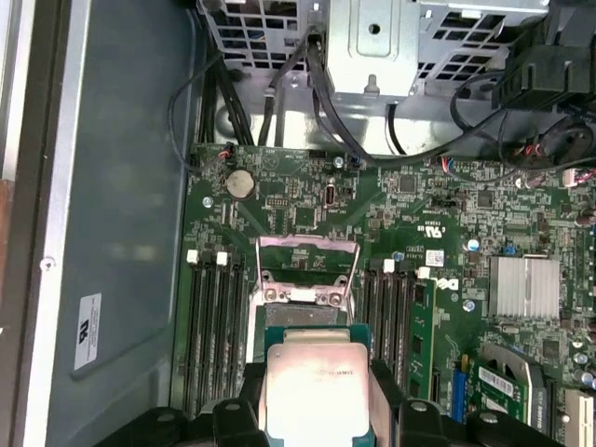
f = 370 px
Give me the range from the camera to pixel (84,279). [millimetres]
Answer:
153 millimetres
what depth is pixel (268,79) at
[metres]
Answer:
0.295 metres
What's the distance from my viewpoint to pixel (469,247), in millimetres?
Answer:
263 millimetres
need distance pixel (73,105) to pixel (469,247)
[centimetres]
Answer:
25.0 centimetres
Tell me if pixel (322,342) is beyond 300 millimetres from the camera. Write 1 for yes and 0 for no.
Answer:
0
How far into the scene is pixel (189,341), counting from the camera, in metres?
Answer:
0.262 metres
